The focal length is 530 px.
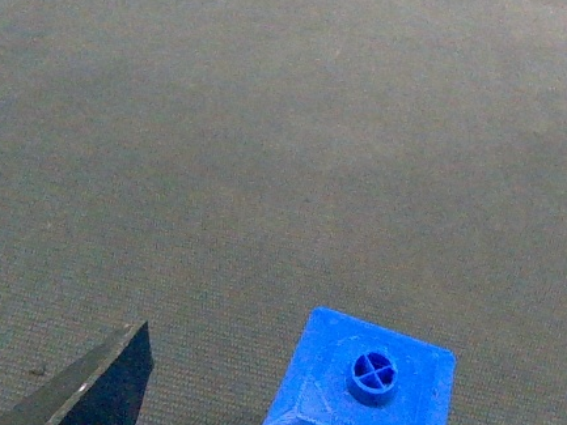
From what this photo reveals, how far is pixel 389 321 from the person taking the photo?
0.25 meters

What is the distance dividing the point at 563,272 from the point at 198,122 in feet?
0.84

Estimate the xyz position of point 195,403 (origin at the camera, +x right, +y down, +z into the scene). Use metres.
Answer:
(-0.035, 0.077, 0.212)

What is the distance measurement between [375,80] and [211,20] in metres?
0.18

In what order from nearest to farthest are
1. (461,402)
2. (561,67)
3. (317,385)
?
(317,385) → (461,402) → (561,67)

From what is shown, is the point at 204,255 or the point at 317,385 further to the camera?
the point at 204,255

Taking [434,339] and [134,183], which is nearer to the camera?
[434,339]

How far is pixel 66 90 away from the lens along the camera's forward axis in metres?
0.39

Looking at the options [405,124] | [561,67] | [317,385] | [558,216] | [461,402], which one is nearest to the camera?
[317,385]

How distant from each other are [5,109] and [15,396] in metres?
0.23

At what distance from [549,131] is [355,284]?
262mm

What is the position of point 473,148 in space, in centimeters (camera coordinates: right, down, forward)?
(14.3, -4.9, 38.6)

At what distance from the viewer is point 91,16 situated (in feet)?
1.65

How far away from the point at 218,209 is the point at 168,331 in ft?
0.29

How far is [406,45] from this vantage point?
0.53m

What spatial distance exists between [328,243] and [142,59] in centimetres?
25.3

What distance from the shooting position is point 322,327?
0.15m

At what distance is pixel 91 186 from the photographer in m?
0.31

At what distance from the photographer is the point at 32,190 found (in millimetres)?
303

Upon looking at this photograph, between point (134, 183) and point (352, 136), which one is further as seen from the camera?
point (352, 136)

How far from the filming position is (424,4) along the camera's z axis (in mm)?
649

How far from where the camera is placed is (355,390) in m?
0.13

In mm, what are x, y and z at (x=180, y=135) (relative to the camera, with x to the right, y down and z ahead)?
(-69, -52, 360)
